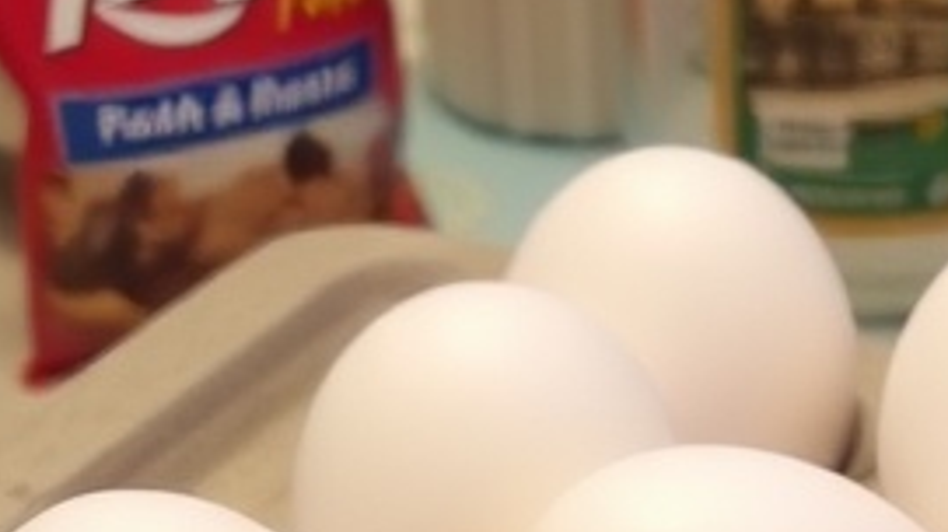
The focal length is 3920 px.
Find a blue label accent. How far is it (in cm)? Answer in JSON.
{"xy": [211, 110], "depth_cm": 47.8}
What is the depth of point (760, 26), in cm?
47.1
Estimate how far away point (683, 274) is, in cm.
42.2
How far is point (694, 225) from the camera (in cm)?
42.5
